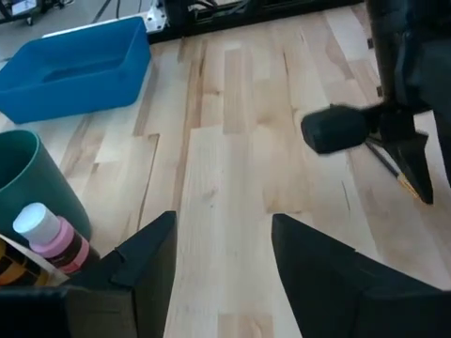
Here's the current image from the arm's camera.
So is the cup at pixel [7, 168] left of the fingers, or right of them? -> Left
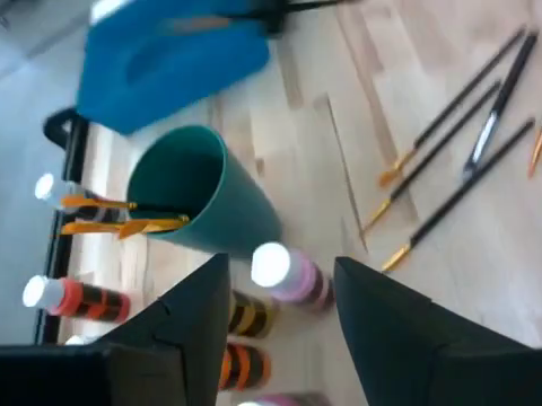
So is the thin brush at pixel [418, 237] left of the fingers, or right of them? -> Right
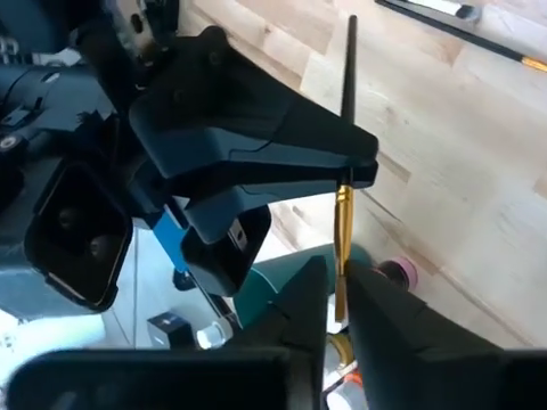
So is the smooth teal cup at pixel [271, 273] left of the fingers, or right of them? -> Left
